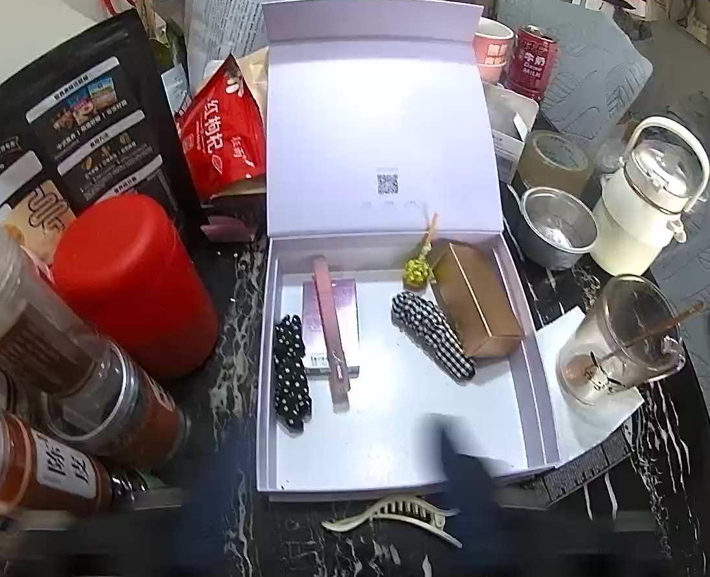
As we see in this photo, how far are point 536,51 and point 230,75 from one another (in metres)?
0.392

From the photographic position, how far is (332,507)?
0.277 metres

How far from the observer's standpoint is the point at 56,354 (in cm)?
17.6

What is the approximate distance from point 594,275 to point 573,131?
1.045 feet

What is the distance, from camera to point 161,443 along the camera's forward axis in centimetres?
26.9

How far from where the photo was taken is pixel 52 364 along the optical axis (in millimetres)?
176

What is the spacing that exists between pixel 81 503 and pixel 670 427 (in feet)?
1.686

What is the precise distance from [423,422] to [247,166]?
0.280 m

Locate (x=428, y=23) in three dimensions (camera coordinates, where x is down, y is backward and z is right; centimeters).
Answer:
(-27.8, -34.5, 7.9)

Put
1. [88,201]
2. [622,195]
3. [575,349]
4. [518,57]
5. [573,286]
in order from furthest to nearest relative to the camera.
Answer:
[518,57] > [573,286] > [622,195] > [575,349] > [88,201]

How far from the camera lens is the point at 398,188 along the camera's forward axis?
0.357 metres

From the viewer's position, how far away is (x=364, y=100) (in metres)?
0.359

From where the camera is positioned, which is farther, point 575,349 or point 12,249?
point 575,349

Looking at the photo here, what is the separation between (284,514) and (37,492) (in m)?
0.190

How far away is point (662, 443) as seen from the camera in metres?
0.294

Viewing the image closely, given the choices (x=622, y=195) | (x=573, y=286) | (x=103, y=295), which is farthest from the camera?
(x=573, y=286)

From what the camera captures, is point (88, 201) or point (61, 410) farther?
point (88, 201)

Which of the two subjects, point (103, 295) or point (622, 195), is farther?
point (622, 195)

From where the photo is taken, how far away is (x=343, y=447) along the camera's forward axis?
0.302 m

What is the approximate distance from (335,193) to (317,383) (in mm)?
169

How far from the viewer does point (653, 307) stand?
0.273 metres

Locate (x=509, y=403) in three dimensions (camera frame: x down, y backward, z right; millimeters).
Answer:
(99, -323, 137)

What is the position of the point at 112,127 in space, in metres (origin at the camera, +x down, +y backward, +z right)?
(-0.136, -0.262, -0.194)
